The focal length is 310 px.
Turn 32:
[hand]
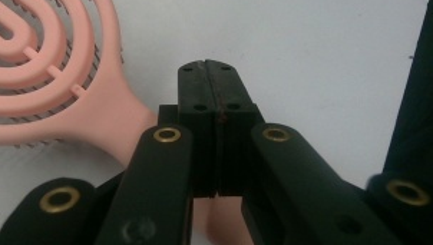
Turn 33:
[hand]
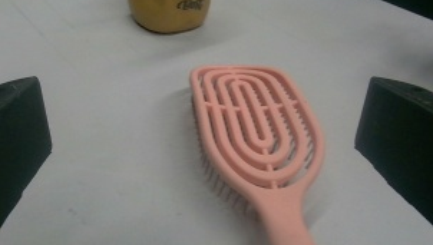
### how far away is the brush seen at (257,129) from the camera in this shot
Close to 19.3 cm.

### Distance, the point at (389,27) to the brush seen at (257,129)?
37.2 cm or so.

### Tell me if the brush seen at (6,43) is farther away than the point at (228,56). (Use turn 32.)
No.

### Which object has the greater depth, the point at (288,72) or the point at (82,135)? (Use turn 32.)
It would be the point at (288,72).

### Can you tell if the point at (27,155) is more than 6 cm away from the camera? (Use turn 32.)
Yes.

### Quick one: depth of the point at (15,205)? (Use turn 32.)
Somewhere near 10.8 cm.

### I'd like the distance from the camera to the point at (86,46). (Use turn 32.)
I'd estimate 9.1 cm.

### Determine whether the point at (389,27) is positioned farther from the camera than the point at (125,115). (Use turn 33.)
Yes.

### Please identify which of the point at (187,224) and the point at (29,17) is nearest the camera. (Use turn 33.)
The point at (187,224) is closest.

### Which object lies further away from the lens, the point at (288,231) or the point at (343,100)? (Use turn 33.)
The more distant is the point at (343,100).

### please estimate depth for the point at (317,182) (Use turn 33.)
21.4 cm.

